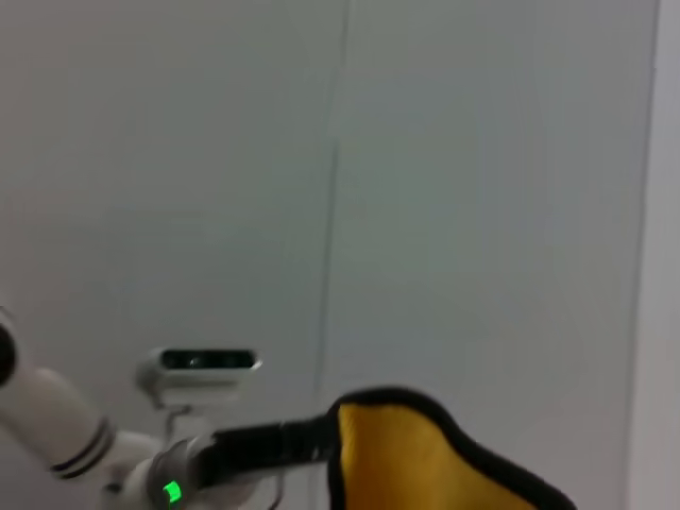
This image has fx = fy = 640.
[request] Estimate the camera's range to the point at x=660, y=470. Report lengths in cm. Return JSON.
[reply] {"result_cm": 82.1}
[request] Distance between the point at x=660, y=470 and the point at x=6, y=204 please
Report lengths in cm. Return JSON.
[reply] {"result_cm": 83.8}
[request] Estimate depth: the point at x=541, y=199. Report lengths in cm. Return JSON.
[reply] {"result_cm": 79.9}
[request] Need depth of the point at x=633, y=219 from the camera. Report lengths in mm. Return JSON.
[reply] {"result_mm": 817}
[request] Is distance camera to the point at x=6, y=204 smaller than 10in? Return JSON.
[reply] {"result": false}
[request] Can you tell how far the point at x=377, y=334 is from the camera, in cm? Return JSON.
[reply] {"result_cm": 78.0}
